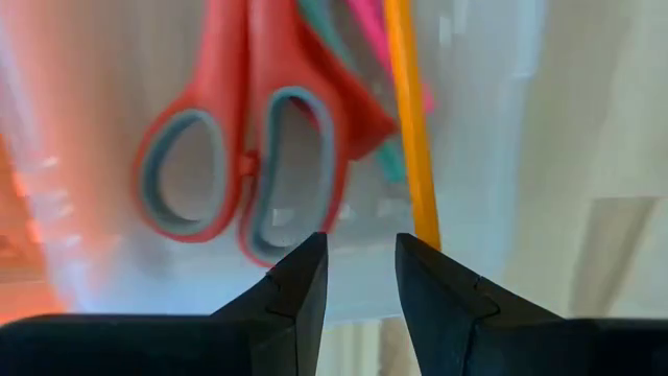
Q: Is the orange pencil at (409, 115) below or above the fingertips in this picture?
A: Above.
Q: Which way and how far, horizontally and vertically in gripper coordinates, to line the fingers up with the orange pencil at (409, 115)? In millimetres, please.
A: Right by 13 mm, up by 41 mm.
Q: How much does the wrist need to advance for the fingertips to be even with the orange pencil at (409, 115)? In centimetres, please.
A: Around 1.2 cm.
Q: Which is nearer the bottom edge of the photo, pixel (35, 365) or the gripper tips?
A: Pixel (35, 365).
